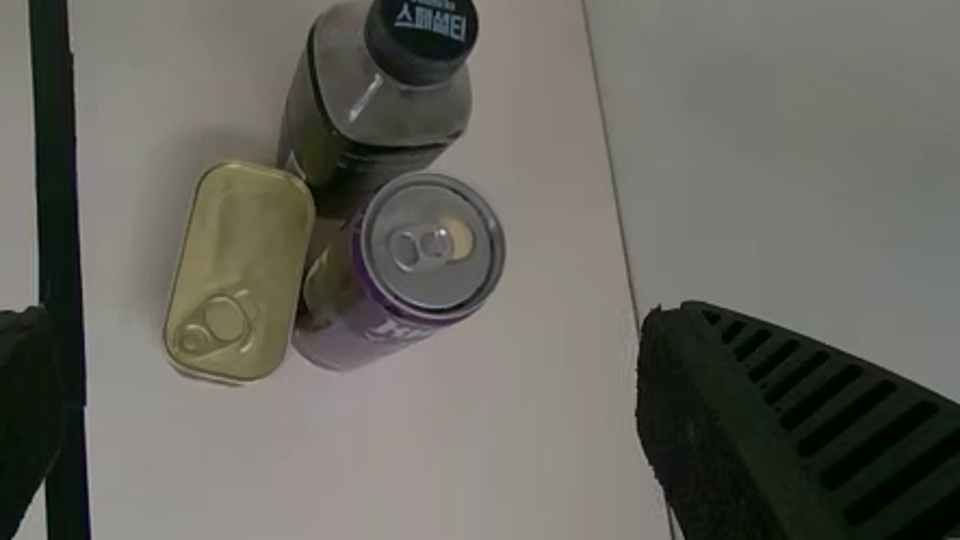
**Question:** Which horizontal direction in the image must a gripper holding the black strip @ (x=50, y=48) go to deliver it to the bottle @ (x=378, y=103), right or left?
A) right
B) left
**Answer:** A

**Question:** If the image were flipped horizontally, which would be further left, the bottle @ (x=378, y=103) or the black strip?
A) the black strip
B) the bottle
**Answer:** B

